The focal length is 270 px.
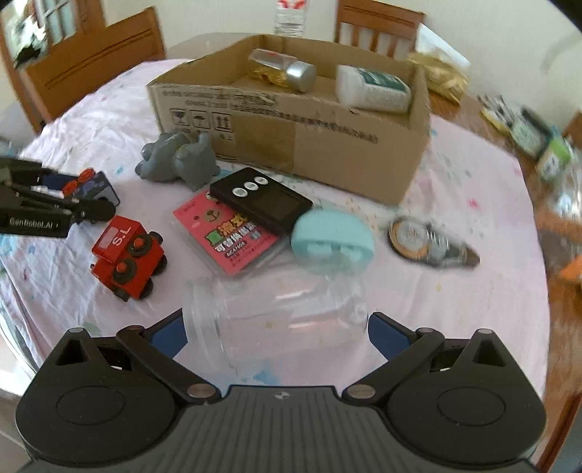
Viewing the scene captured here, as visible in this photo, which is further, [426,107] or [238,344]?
[426,107]

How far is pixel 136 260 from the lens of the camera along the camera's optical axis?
159 millimetres

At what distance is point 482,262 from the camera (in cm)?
19.5

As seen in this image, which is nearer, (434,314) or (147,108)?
(434,314)

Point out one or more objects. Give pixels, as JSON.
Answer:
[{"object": "clear jar", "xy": [273, 316]}]

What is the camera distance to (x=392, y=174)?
0.624 ft

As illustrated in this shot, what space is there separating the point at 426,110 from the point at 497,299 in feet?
0.566

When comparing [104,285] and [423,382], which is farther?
[104,285]

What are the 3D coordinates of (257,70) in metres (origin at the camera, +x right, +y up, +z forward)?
(-0.033, 0.242, 0.306)

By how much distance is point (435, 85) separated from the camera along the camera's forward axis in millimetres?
386

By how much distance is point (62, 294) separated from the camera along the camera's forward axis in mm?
165

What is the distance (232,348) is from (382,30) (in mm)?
1295

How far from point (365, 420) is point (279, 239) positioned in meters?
0.152

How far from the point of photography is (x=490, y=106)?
406 millimetres

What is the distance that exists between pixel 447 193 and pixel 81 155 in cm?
42.9

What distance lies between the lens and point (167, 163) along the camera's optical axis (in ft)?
0.682

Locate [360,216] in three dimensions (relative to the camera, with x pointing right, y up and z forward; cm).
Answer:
(6.5, 2.8, 21.5)

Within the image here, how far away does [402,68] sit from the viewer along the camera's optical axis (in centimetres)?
29.5
